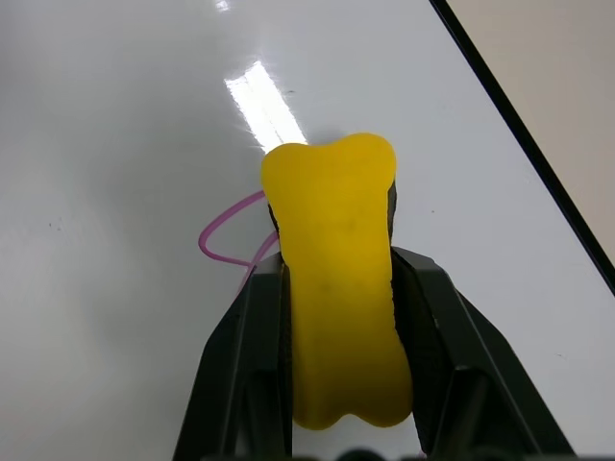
[request] Which has more distance from the camera: pixel x=233, y=237 or pixel x=287, y=229?
[reply] pixel x=233, y=237
[request] How far away from the viewer does the eraser at x=338, y=289 sit? Give it in inches. A rough figure will do. Number only.
[reply] 3
[request] whats closer to the camera pixel x=407, y=326 or pixel x=174, y=59
[reply] pixel x=407, y=326
[request] Along the viewing direction, how far away is pixel x=405, y=387? Give it in inches. A rough figure will do. Number only.
[reply] 3
[request] I want to know how far pixel x=161, y=264 is from the camera. Give it in inches. A rough figure will do. Number only.
[reply] 5
[request] Camera distance of pixel x=44, y=234? Give it in inches. A rough figure will do. Number only.
[reply] 5
[request] What's the distance between pixel x=233, y=237 and the eraser at x=338, y=289? Give it in inches. A rough figure will do. Number only.
[reply] 2
